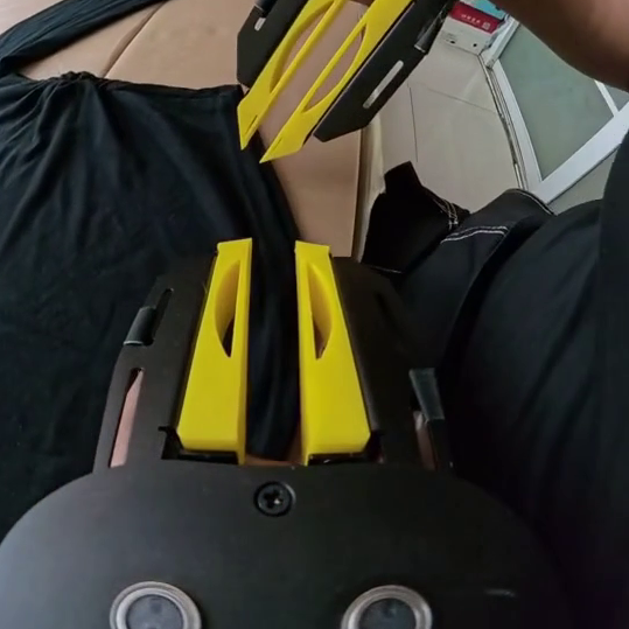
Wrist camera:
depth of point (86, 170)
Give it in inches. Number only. 9.4
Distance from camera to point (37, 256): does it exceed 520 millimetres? No
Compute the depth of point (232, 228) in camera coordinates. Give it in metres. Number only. 0.256
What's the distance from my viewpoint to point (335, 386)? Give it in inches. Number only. 3.1
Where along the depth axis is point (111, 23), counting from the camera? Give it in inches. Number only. 11.0
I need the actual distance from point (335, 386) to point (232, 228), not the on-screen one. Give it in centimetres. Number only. 21.0
